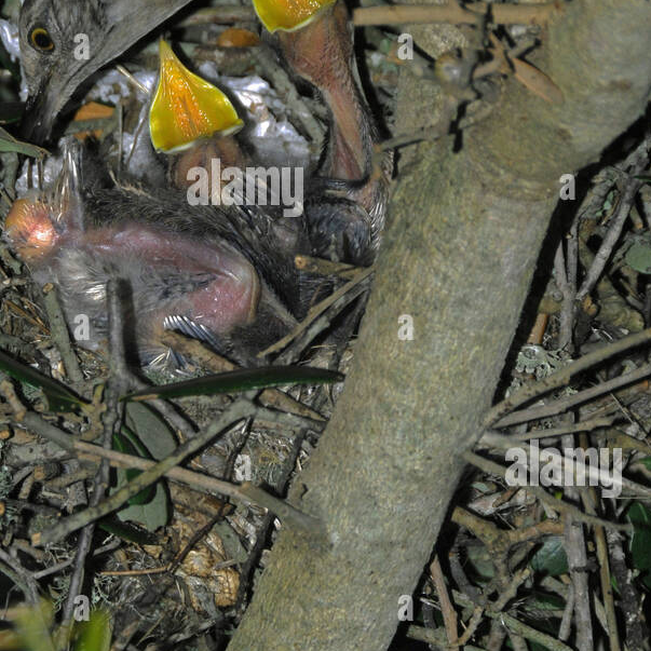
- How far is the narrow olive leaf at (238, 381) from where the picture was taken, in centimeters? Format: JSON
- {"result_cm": 36.7}
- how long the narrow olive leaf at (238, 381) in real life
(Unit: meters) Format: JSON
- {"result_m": 0.051}
